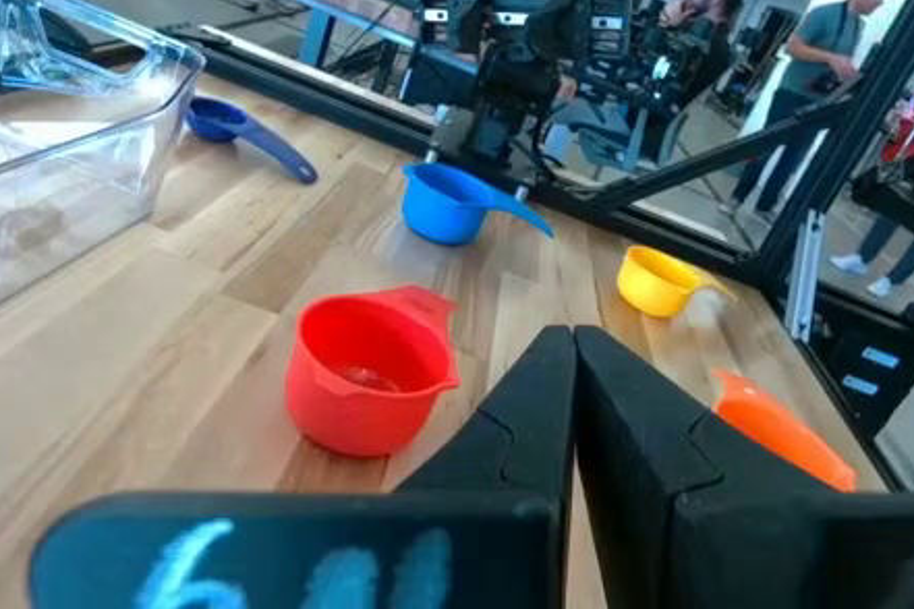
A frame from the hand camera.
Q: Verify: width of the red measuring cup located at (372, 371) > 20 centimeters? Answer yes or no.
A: No.
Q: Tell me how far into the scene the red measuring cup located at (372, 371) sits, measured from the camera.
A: 364 millimeters.
